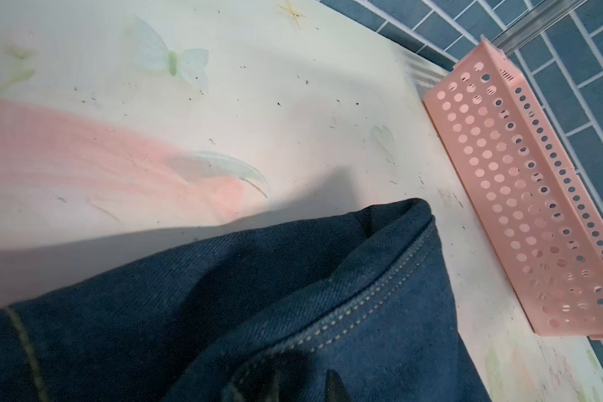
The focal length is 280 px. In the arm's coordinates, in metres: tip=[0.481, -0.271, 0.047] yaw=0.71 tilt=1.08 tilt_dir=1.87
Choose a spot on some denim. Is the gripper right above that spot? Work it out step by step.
Denim: pixel (137, 359)
Where the gripper would land: (296, 382)
Error right in the image ≈ -0.044 m
Error up in the image ≈ 0.007 m
Image right, in the arm's axes = (cos(yaw), sin(yaw)) = (cos(0.71), sin(0.71)) = (0.758, 0.652)
Image up, in the arm's axes = (-sin(yaw), cos(yaw)) = (-0.652, 0.758)
Move = error right × image right + error up × image up = -0.044 × (0.758, 0.652) + 0.007 × (-0.652, 0.758) = (-0.038, -0.023) m
New position = tip + move = (0.481, -0.271) + (-0.038, -0.023) = (0.443, -0.294) m
Distance to move = √((-0.038)² + (-0.023)²) = 0.044 m
Lined up (within 0.02 m)? 0.044 ≥ 0.02, so no
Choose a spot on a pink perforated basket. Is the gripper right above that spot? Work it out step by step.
Pink perforated basket: pixel (556, 248)
Where the gripper would land: (296, 382)
Error right in the image ≈ 0.333 m
Error up in the image ≈ 0.112 m
Image right, in the arm's axes = (cos(yaw), sin(yaw)) = (cos(0.71), sin(0.71)) = (0.758, 0.652)
Image up, in the arm's axes = (-sin(yaw), cos(yaw)) = (-0.652, 0.758)
Move = error right × image right + error up × image up = 0.333 × (0.758, 0.652) + 0.112 × (-0.652, 0.758) = (0.179, 0.302) m
New position = tip + move = (0.481, -0.271) + (0.179, 0.302) = (0.660, 0.031) m
Distance to move = √(0.179² + 0.302²) = 0.351 m
Lined up (within 0.02 m)? 0.351 ≥ 0.02, so no
